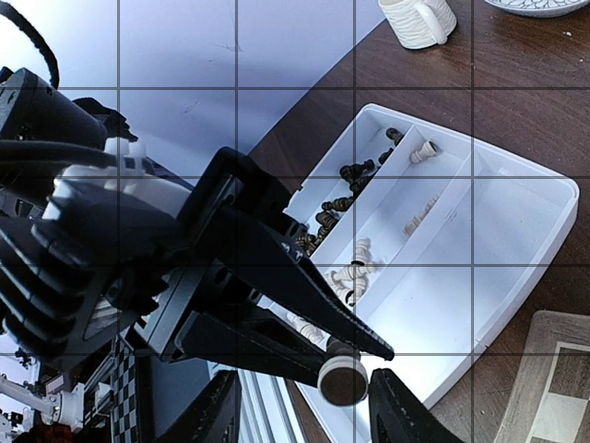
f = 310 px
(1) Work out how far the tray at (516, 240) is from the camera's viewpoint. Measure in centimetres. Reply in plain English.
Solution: Along the camera's viewing axis, the tray at (516, 240) is 21.3 cm out.
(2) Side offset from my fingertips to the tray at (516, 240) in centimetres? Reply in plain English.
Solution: Laterally, the tray at (516, 240) lies away from the gripper tips by 17.5 cm to the right.
